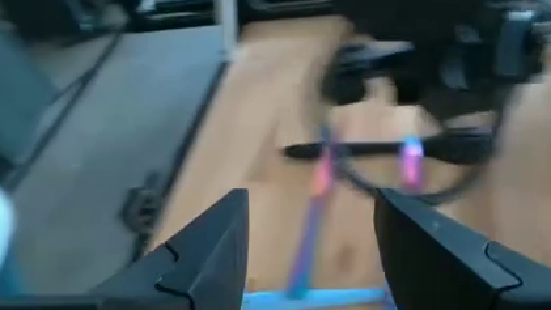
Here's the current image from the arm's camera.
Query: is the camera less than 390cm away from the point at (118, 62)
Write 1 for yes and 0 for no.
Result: 1
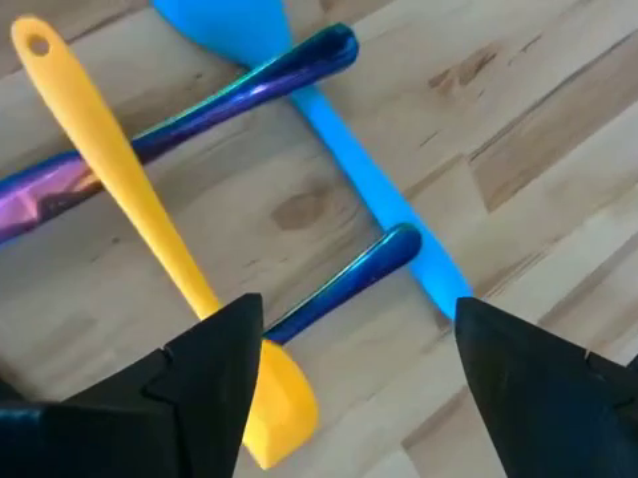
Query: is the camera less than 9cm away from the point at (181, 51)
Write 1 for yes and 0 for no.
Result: 0
